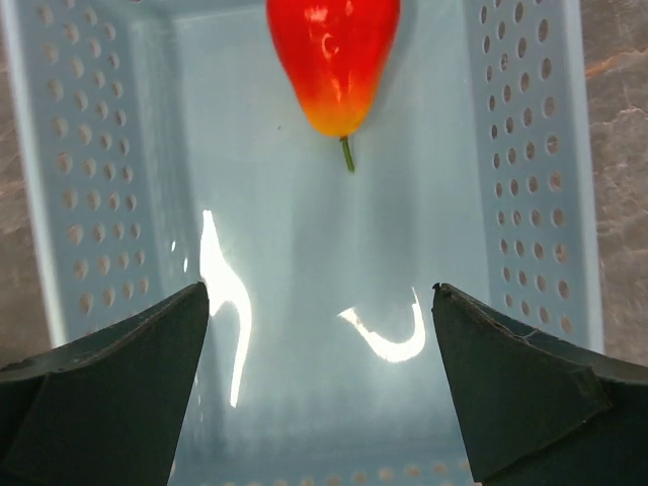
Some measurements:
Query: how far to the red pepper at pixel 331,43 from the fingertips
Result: 10.9 centimeters
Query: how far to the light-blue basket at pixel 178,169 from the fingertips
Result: 12.5 centimeters
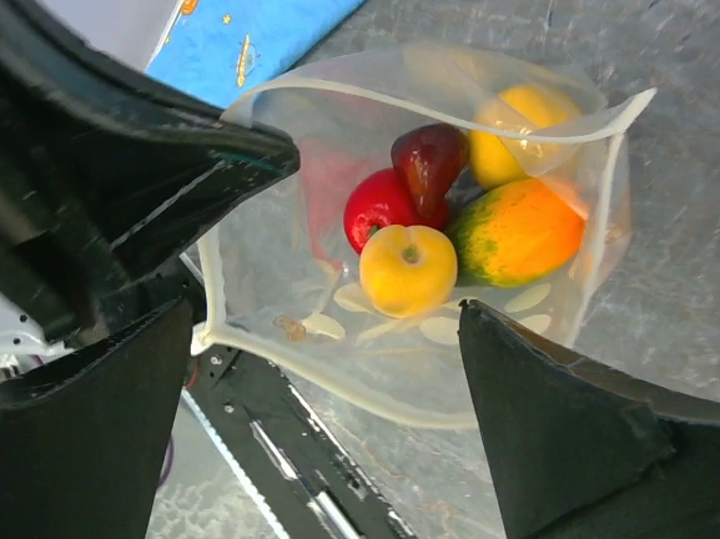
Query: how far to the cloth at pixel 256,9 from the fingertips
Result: 42.5 centimeters
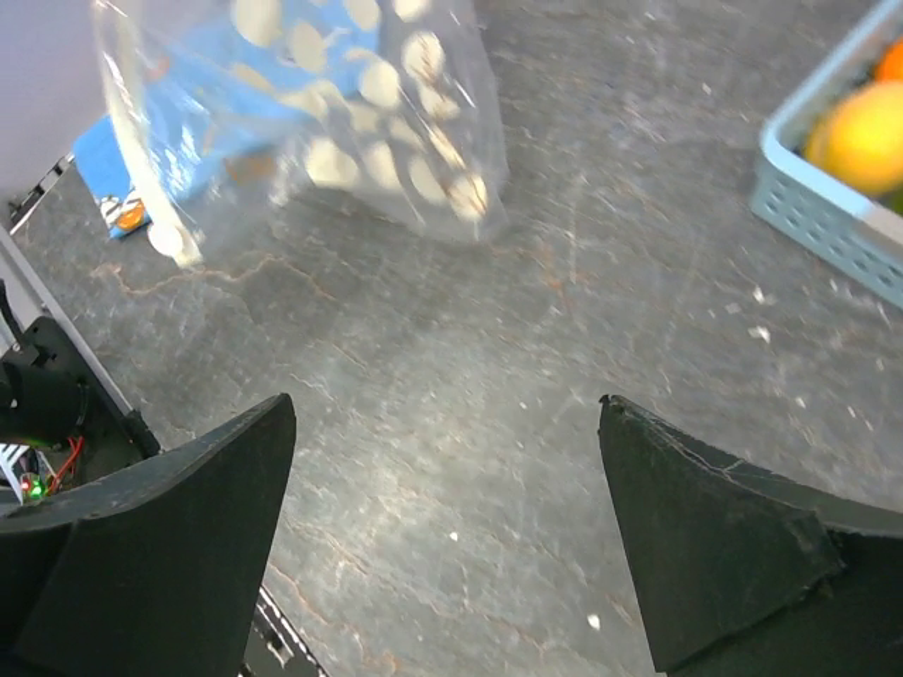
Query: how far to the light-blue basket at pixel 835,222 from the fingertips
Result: 26.9 centimeters
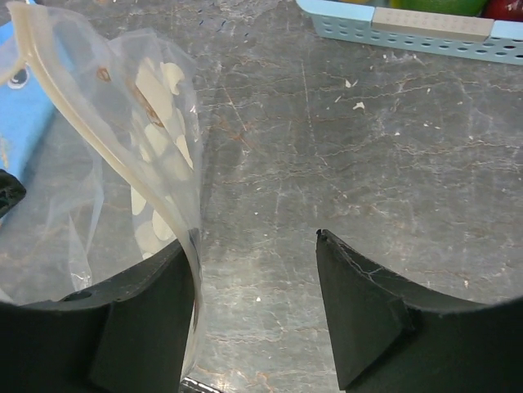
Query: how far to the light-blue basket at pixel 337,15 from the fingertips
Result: 19.1 centimeters
